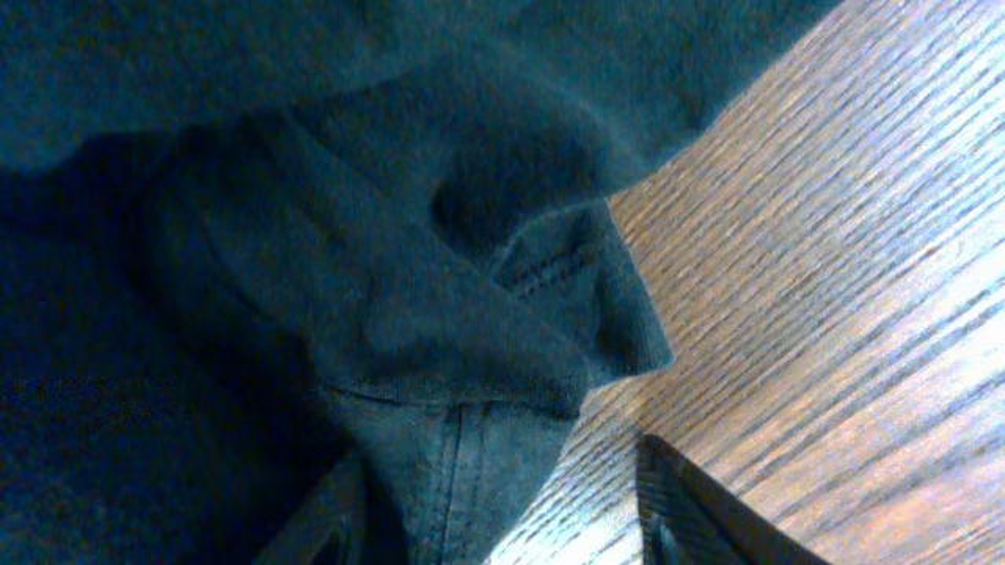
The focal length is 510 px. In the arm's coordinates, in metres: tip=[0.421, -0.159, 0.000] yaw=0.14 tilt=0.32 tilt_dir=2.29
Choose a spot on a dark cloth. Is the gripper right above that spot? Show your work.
Dark cloth: pixel (319, 275)
Where the gripper would land: (498, 464)
Error right in the picture: about -0.026 m
Error up in the picture: about 0.036 m
Picture right, in the arm's axes = (cos(yaw), sin(yaw)) = (cos(0.14), sin(0.14)) = (0.990, 0.140)
Picture up, in the arm's axes = (-sin(yaw), cos(yaw)) = (-0.140, 0.990)
Move = error right * picture right + error up * picture up = -0.026 * (0.990, 0.140) + 0.036 * (-0.140, 0.990) = (-0.031, 0.032) m
Goal = tip + move = (0.421, -0.159) + (-0.031, 0.032) = (0.390, -0.127) m
Distance to move = sqrt((-0.031)^2 + 0.032^2) = 0.045 m
Lined up (within 0.02 m)? 0.045 >= 0.02, so no
